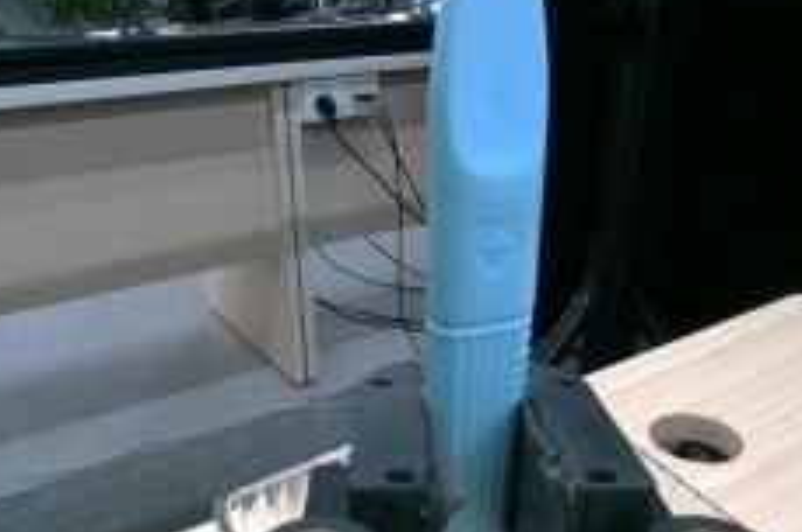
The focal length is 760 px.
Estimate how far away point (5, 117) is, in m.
1.20
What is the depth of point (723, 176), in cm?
124.8
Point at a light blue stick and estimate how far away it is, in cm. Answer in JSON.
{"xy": [492, 99], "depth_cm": 7.8}
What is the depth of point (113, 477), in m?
1.50
